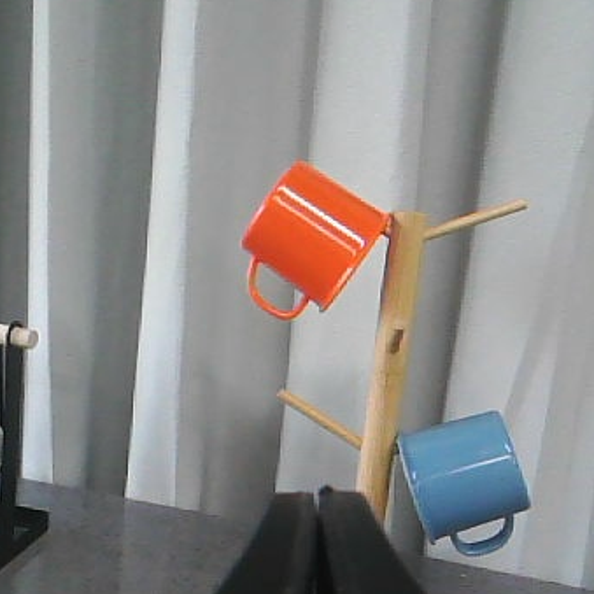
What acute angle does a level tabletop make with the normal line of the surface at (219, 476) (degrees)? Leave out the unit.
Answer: 4
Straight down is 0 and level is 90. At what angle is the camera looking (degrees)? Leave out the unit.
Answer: 80
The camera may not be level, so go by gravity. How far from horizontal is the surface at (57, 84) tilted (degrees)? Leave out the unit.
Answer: 90
